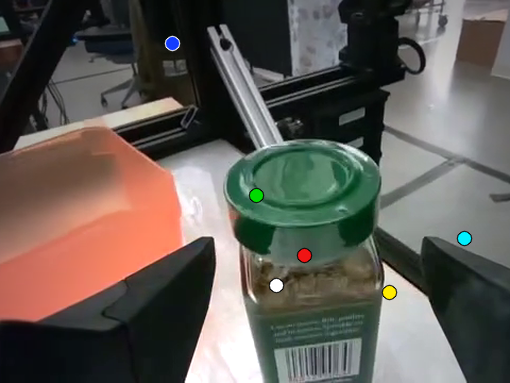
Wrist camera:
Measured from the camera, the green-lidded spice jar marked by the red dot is 3.5 inches away.
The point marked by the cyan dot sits 51.2 inches from the camera.
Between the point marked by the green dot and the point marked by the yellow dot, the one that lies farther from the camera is the point marked by the yellow dot.
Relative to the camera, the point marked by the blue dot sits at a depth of 13.4 inches.
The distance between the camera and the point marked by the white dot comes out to 3.9 inches.
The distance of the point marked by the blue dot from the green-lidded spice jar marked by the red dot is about 12.3 inches.
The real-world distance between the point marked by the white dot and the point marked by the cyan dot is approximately 58.0 inches.
